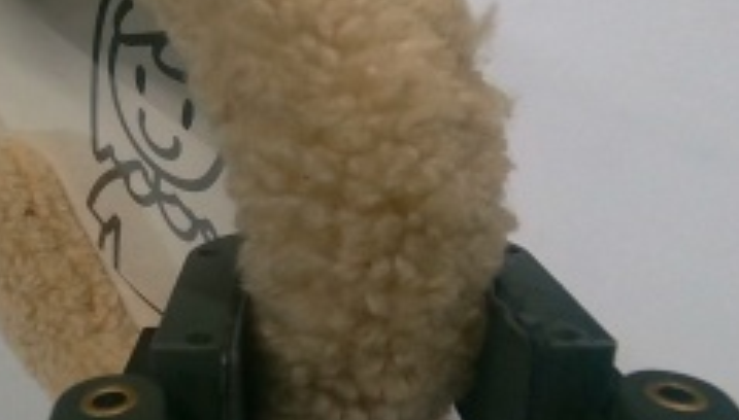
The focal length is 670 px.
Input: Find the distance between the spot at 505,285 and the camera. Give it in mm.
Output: Maybe 86 millimetres.
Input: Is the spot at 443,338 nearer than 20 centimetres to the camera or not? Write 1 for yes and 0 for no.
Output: 1
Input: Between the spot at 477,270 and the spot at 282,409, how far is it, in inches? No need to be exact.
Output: ~1 inch
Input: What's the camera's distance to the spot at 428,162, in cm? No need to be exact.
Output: The depth is 8 centimetres.
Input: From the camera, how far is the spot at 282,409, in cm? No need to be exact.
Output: The camera is 8 centimetres from the spot at 282,409.
